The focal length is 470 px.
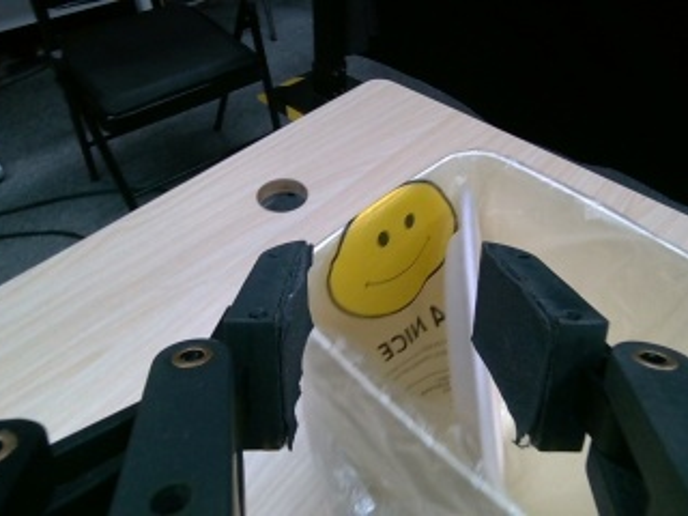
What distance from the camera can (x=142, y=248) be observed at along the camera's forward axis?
1.352ft

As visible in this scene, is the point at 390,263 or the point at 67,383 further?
the point at 67,383

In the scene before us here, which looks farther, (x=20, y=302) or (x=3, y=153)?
(x=3, y=153)

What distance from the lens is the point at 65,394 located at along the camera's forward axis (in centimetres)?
32.2

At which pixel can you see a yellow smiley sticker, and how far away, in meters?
[390,248], 0.241 meters

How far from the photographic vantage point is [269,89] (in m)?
1.21

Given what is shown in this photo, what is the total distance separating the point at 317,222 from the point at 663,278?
28.0cm

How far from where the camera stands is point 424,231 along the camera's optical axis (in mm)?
254

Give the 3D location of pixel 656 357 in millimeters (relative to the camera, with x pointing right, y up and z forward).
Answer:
(47, -15, 68)

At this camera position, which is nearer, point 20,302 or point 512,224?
point 512,224

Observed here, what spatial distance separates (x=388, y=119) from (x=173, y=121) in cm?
133.8

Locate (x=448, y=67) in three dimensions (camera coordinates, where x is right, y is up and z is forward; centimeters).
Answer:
(33.6, 61.1, 148.7)

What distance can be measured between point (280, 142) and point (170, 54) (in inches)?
29.32

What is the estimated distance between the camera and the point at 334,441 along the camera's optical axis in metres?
0.22

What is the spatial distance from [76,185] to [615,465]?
1.64 meters

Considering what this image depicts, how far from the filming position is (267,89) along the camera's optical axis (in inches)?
47.46

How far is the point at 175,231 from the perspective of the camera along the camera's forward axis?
1.397 ft

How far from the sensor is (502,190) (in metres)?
0.27
